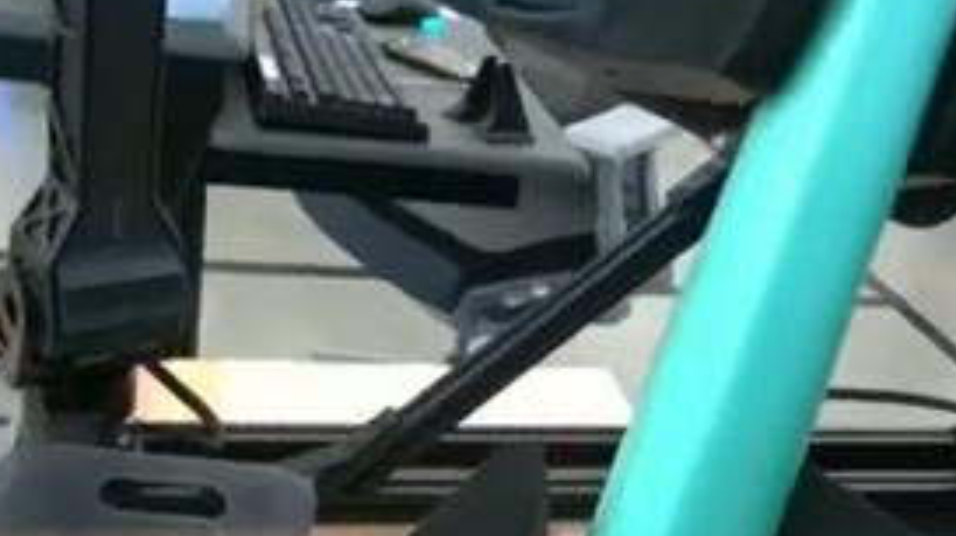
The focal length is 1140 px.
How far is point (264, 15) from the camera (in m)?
1.25
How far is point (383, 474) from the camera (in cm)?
63.4
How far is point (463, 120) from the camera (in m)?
1.16
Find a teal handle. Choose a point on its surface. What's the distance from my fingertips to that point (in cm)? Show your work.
Where the fingertips would meet: pixel (629, 485), depth ≈ 11.0 cm
Teal handle: pixel (775, 173), depth ≈ 8.3 cm
Forward = object depth - fingertip depth = 8.3 - 11.0 = -2.7 cm
Right of the fingertips ≈ 0.8 cm
Down from the fingertips ≈ -2.7 cm
Total distance = √(forward² + right² + down²) = √((-2.7)² + 0.8² + (-2.7)²) = 3.9 cm
